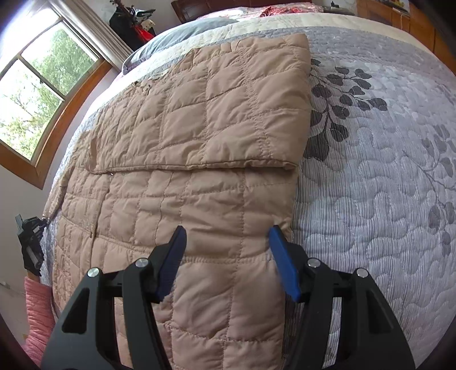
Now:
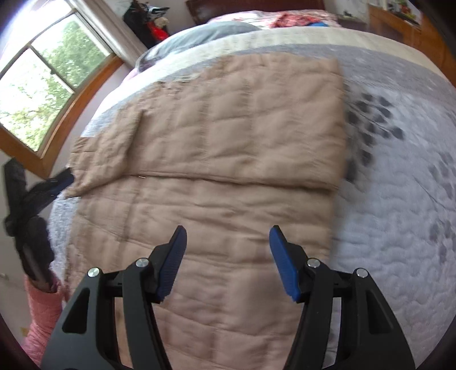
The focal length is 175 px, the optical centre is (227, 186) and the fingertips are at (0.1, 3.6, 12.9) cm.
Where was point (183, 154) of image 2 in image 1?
[140, 147]
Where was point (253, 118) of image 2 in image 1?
[209, 103]
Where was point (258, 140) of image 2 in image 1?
[210, 124]
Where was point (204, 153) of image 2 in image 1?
[159, 144]
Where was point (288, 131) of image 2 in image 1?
[239, 109]
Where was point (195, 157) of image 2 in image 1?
[151, 149]
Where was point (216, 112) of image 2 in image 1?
[173, 102]
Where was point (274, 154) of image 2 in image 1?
[222, 136]
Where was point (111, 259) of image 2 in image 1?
[85, 256]
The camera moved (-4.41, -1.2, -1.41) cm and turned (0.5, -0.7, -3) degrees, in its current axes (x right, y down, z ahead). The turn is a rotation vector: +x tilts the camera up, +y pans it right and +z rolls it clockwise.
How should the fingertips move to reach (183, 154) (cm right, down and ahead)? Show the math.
In image 1: (140, 147)
Lens distortion: too large to triangulate
Depth by eye ≈ 20.1 cm
Right of the camera ≈ -5.3 cm
Down from the camera ≈ -3.8 cm
From the fingertips = (right, down, depth) - fingertips = (-5.3, -3.8, 20.1) - (0.1, 3.6, 12.9) = (-5.4, -7.4, 7.2) cm
Between the fingers? no
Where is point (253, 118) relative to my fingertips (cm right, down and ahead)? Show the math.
In image 1: (209, 103)
Lens distortion: too large to triangulate
Depth by eye ≈ 18.2 cm
Right of the camera ≈ 2.9 cm
Down from the camera ≈ -7.5 cm
From the fingertips = (right, down, depth) - fingertips = (2.9, -7.5, 18.2) - (0.1, 3.6, 12.9) = (2.8, -11.1, 5.3) cm
Between the fingers? no
